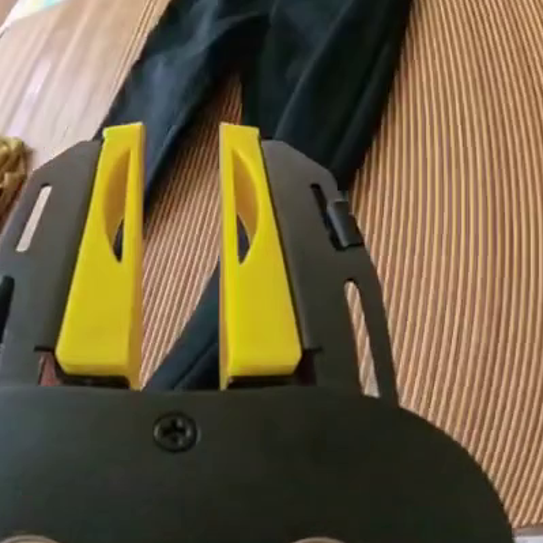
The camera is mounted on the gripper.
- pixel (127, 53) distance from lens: 0.542 meters
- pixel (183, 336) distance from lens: 0.386 meters
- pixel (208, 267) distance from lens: 0.409 meters
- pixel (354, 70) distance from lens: 0.367 meters
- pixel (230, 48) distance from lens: 0.447 meters
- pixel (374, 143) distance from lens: 0.370 meters
